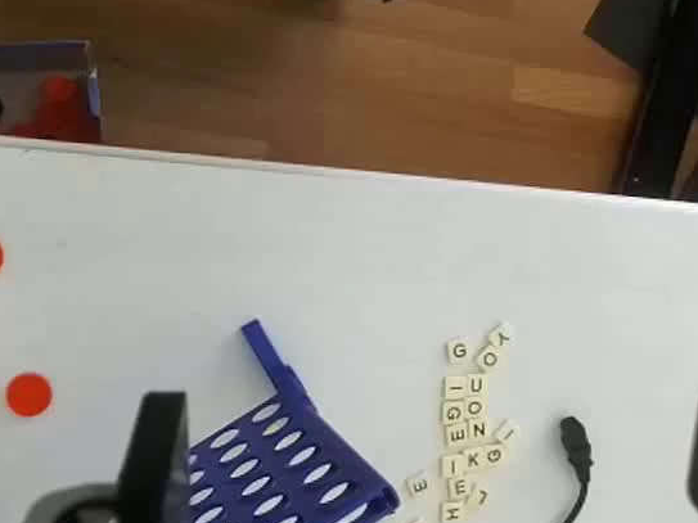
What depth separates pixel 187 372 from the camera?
703 millimetres

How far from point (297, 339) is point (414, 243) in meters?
0.120

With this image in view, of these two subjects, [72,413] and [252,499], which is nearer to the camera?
[252,499]

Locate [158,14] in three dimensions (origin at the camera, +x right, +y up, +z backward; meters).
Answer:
(-0.258, 0.333, -1.274)

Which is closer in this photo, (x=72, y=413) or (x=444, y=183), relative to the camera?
(x=72, y=413)

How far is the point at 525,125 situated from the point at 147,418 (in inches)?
54.67

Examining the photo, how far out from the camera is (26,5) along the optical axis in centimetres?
122.1

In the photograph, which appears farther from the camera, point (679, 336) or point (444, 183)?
point (679, 336)

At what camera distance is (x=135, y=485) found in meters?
0.122

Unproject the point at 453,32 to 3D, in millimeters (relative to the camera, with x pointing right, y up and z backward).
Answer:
(149, 334, -1418)

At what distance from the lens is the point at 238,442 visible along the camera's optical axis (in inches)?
25.17

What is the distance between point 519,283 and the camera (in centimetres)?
78.6

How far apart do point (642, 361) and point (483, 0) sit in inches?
29.83

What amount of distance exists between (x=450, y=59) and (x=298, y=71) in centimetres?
23.3

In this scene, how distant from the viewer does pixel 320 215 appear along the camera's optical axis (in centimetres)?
72.2

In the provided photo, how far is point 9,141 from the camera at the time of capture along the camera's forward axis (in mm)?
640

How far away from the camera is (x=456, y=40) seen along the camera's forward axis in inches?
55.96

